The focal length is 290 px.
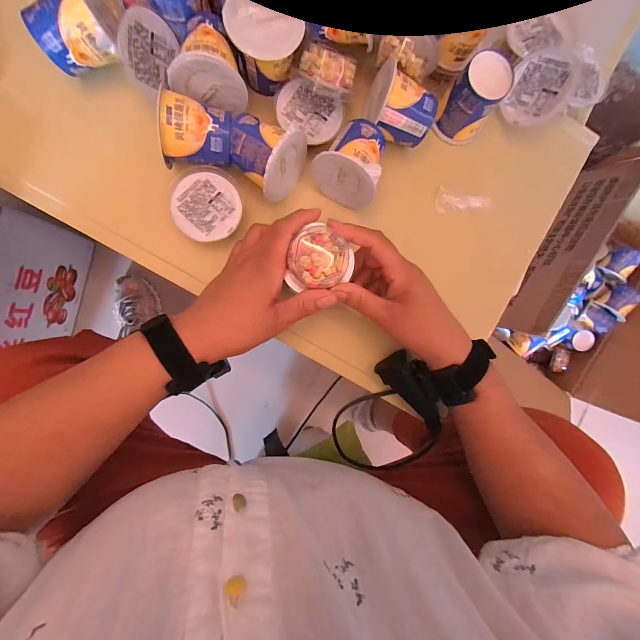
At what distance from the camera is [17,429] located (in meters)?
0.19

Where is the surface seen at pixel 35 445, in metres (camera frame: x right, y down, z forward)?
(-0.187, 0.082, 0.192)

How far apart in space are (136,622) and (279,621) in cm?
7.2

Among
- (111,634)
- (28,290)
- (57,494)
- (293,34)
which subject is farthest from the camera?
(28,290)

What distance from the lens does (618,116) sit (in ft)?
2.35

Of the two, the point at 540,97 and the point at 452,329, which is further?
the point at 540,97

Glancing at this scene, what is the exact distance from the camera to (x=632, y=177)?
1.712 feet

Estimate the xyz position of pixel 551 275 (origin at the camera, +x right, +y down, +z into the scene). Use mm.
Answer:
(424, -81, 534)

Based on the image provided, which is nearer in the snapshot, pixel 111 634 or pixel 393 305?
pixel 111 634

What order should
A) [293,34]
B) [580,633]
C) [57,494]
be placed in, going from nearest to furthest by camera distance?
[580,633] < [57,494] < [293,34]

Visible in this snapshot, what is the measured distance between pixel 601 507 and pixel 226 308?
0.36 m

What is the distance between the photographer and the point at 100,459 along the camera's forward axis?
0.760 feet

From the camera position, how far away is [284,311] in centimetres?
26.0

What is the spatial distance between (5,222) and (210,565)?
0.57m

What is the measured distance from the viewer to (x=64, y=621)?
0.466ft

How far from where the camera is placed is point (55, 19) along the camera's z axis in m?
0.25

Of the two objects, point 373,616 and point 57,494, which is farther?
point 57,494

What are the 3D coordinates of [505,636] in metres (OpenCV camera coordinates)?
(0.101, 0.173, 0.159)

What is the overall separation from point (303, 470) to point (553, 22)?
1.792 ft

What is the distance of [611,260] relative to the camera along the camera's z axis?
0.61 m

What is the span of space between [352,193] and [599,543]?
14.38 inches

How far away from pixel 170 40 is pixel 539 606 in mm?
527

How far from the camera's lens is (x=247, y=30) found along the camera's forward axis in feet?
0.85
